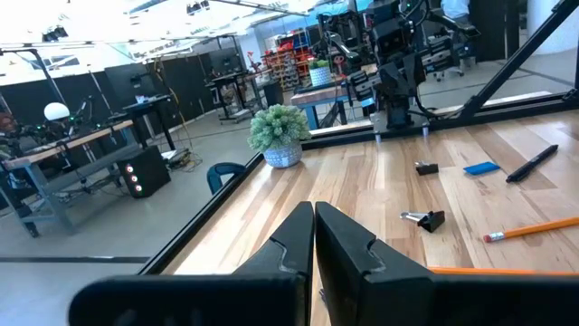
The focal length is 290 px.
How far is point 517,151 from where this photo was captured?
1.641 feet

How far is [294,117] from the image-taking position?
2.220ft

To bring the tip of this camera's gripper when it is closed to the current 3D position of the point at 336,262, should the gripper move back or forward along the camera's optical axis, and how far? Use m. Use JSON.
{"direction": "back", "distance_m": 0.033}

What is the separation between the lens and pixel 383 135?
0.711m

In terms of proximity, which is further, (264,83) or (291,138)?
(264,83)

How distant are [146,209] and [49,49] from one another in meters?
2.607

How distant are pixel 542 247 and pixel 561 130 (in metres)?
0.353

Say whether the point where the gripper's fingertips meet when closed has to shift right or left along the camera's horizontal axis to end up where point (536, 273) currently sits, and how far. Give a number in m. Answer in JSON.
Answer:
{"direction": "right", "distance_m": 0.226}

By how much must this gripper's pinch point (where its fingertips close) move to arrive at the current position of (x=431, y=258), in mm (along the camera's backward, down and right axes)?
(-222, 87, 149)

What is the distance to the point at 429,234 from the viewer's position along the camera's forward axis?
366 millimetres

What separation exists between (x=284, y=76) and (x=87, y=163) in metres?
3.059

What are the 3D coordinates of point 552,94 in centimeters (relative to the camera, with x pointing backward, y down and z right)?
(-65.4, -16.0, 58.9)

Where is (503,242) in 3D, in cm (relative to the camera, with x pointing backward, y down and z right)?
(-32.5, 8.6, 23.8)

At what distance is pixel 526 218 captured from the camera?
34.7cm

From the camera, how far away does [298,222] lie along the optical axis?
0.279 ft

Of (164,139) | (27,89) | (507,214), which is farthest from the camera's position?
(164,139)

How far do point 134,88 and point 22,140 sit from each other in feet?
4.869

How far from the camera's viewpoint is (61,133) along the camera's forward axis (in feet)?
8.385

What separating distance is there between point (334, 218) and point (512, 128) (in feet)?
2.205

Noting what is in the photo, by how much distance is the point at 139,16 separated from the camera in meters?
4.235

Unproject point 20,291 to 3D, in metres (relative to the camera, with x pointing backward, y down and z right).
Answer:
(-2.089, 0.902, -1.947)

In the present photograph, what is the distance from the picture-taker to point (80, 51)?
388.0cm

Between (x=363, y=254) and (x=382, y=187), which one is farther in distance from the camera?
(x=382, y=187)

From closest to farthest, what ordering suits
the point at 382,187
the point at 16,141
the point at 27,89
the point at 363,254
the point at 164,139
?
1. the point at 363,254
2. the point at 382,187
3. the point at 16,141
4. the point at 27,89
5. the point at 164,139

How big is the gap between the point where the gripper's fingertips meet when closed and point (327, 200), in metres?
0.405

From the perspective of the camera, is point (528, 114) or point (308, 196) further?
point (528, 114)

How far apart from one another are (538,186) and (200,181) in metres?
3.160
